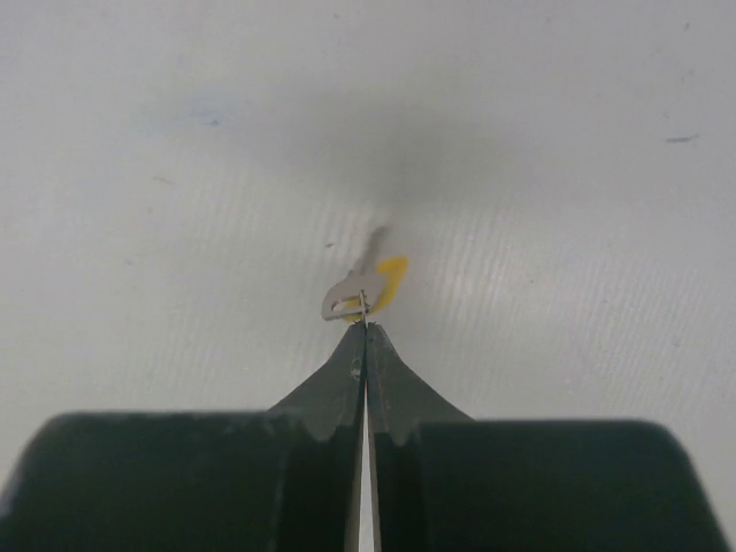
Q: Depth estimate for point (54, 154), please. Give it in cm. No need to be exact. Answer in a sentence.
A: The camera is separated from point (54, 154) by 21 centimetres.
Q: From this vantage point, how far off is point (284, 229), in cm? No need to be exact. Answer in a sentence.
A: Along the camera's viewing axis, point (284, 229) is 21 centimetres out.
Q: Does the gap between the lens and point (317, 274) exceed 10 centimetres? (Y/N)
A: Y
Q: Point (351, 146) is how far from the camera, in cm? No need to be exact. Answer in a sentence.
A: The range from the camera to point (351, 146) is 20 centimetres.
Q: Tell me how far into the scene point (92, 53) sits, measured from the camera. Give it in cm. No need to be exact. Answer in a sentence.
A: From the viewpoint of this photo, point (92, 53) is 21 centimetres away.
Q: What's the distance from my viewpoint to point (613, 343), in cm? No need to be exact. Answer in a sentence.
A: The depth of point (613, 343) is 20 centimetres.
Q: How long would a straight line from point (284, 229) to point (92, 53) be, in cm? No need to be exact. Answer in a sentence.
A: Measured in 3D, the distance from point (284, 229) to point (92, 53) is 12 centimetres.
Q: how about point (412, 56), is it farther than 10 centimetres from the camera
(Y/N)
A: Y
